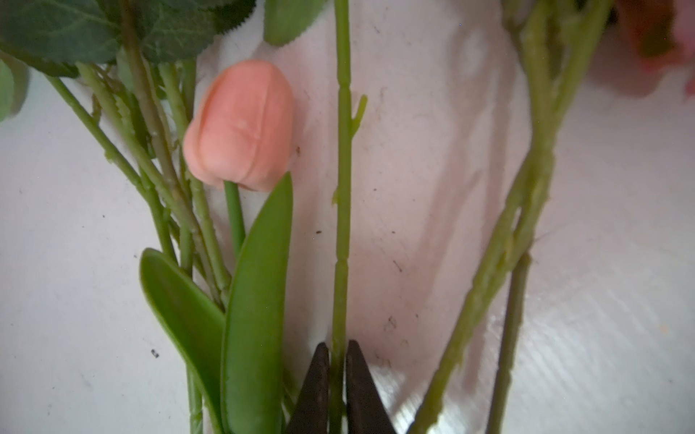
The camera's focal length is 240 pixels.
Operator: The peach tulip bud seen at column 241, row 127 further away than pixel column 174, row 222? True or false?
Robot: false
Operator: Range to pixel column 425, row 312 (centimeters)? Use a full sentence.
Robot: From the viewpoint of this photo, pixel column 425, row 312 is 8.9 centimeters away.
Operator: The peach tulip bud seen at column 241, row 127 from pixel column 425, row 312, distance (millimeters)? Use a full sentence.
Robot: distance from the peach tulip bud seen at column 241, row 127 to pixel column 425, row 312 is roughly 88 millimeters
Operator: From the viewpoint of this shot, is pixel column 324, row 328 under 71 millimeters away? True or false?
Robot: false
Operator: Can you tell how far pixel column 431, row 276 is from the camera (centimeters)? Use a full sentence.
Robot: Along the camera's viewing axis, pixel column 431, row 276 is 8.8 centimeters out.
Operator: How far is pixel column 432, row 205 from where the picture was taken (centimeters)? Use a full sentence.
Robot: Pixel column 432, row 205 has a depth from the camera of 8.7 centimeters.
